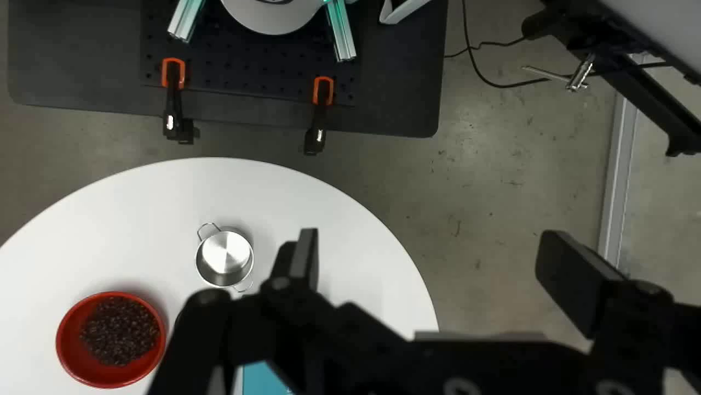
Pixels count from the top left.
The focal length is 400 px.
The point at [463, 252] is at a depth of 1.64 meters.
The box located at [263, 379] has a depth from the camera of 0.58 meters.
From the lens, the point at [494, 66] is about 1.58 meters away.
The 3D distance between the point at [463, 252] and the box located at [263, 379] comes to 1.21 meters.
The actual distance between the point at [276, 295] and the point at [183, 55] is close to 0.53 meters.
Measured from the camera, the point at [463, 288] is 1.66 meters away.
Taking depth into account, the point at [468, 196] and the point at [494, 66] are 0.52 meters apart.
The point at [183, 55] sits 0.55 meters from the camera.
